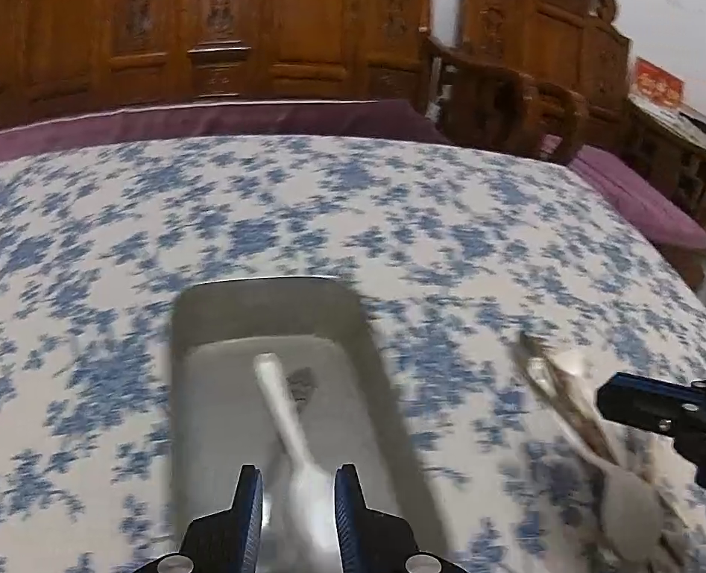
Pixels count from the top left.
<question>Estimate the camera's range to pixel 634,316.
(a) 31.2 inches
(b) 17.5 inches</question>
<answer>(b) 17.5 inches</answer>
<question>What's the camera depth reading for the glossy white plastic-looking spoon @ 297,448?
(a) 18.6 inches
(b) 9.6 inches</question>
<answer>(b) 9.6 inches</answer>
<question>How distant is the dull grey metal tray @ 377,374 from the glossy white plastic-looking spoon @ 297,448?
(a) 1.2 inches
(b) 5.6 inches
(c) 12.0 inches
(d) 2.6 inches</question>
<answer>(d) 2.6 inches</answer>
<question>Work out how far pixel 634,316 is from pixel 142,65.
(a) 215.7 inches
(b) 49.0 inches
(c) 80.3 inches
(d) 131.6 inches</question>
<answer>(b) 49.0 inches</answer>
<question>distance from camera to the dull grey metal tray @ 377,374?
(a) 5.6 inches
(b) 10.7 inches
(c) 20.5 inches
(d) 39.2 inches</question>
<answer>(b) 10.7 inches</answer>
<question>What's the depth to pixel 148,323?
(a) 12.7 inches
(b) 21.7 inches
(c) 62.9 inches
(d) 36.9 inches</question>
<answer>(a) 12.7 inches</answer>
